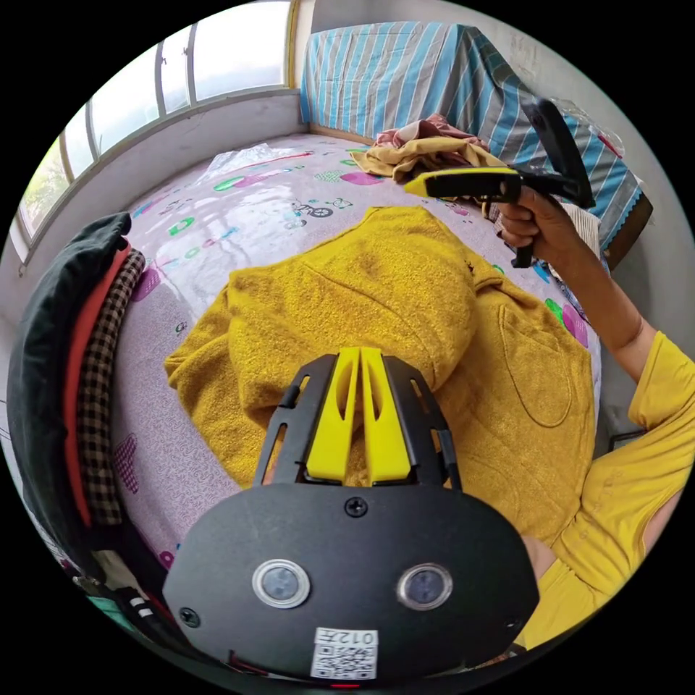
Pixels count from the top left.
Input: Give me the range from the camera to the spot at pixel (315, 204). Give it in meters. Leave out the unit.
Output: 0.434
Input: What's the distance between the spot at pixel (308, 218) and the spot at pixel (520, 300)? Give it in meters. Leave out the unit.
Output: 0.488
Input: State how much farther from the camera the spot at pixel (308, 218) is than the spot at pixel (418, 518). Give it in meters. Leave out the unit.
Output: 0.356
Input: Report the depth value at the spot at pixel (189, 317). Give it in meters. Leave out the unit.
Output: 0.273
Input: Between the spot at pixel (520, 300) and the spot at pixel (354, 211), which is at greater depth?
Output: spot at pixel (354, 211)
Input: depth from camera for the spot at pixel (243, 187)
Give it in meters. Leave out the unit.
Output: 0.493
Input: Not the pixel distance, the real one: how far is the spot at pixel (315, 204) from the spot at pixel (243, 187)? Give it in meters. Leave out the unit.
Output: 0.331
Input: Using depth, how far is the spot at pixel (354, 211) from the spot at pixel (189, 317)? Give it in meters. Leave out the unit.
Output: 0.428
